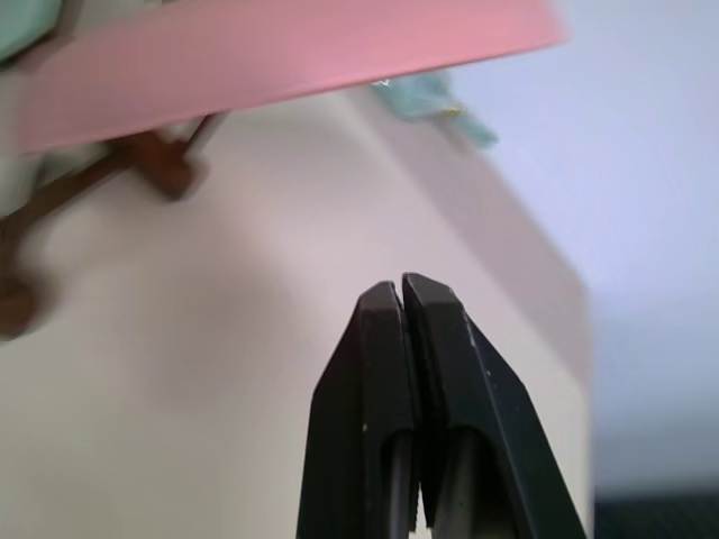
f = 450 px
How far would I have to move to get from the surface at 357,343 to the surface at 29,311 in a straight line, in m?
0.170 m
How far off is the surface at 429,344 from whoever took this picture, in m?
0.068 m
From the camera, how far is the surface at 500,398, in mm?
63 mm
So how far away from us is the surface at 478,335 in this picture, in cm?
7.2 cm
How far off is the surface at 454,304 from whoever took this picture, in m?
0.075 m
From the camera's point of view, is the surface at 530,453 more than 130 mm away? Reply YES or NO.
NO
